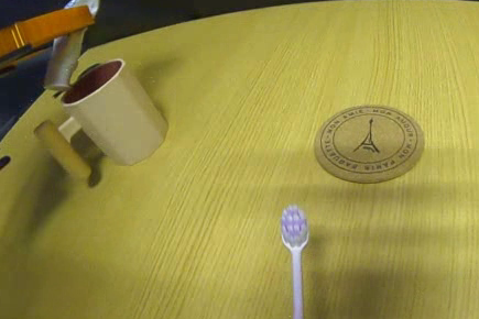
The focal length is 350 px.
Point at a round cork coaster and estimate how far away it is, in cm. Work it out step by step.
Pixel: (372, 135)
Endpoints: (315, 144), (423, 144)
Size in pixels = 423 − 315 = 108 px
Physical size ≈ 9.4 cm
Distance from the camera = focal length × physical size ÷ size in pixels = 350 × 9.4 ÷ 108 = 30.5 cm
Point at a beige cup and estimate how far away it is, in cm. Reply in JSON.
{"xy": [108, 106], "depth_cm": 29.1}
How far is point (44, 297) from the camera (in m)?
0.277
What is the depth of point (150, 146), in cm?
35.2
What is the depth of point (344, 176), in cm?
27.9
